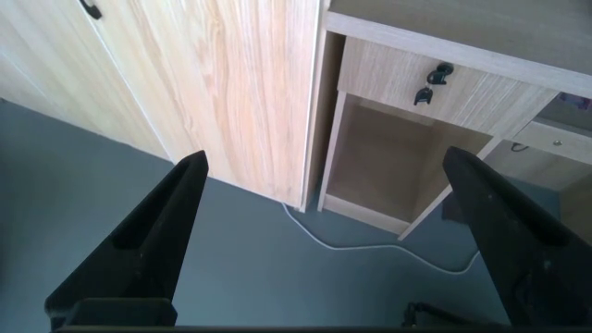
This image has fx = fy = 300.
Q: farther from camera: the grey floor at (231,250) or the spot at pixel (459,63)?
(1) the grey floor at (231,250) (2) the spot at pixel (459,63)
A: (1) the grey floor at (231,250)
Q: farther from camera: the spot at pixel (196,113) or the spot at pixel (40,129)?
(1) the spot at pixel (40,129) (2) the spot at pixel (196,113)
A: (1) the spot at pixel (40,129)
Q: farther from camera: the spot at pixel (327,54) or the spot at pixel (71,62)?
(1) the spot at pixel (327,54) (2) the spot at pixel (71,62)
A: (2) the spot at pixel (71,62)
